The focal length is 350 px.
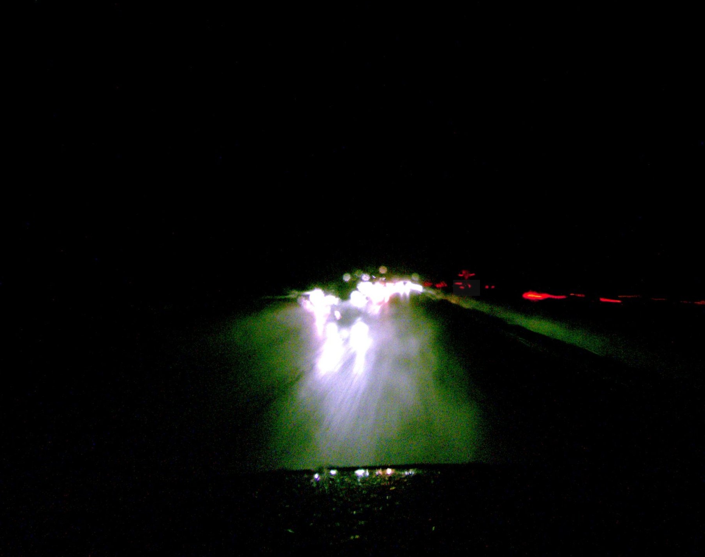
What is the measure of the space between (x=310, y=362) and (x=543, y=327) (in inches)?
211

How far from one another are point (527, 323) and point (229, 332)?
11.1m

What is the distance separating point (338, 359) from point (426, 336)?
370 cm

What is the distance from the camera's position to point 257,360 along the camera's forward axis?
8633 millimetres

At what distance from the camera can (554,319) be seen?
23.7 ft

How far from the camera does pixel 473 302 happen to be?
15695 mm

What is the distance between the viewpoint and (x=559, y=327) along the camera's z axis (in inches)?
293

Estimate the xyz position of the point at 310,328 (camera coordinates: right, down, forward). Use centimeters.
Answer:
(-167, 202, 1468)

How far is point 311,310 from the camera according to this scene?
24963mm

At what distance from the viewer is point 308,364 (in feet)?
26.0

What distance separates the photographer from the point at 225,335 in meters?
13.6

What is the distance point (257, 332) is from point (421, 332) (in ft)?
20.6

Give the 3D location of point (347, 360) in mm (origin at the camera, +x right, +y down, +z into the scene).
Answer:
(-105, 1848, 8031)

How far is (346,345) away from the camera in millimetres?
9968

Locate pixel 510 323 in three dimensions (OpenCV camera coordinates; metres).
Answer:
(4.62, 1.32, 9.86)

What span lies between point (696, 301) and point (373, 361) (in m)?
19.5

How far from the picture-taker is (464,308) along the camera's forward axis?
17936 mm
